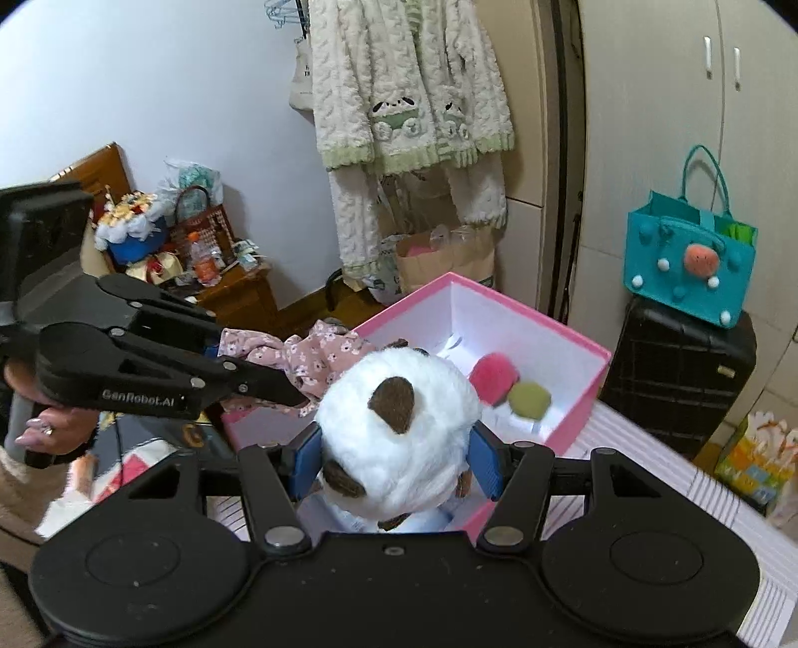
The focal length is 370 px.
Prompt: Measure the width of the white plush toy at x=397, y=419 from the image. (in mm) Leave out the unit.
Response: 60

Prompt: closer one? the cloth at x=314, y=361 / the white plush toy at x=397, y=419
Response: white plush toy

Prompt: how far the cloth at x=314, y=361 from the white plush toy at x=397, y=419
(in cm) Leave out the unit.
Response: 8.6

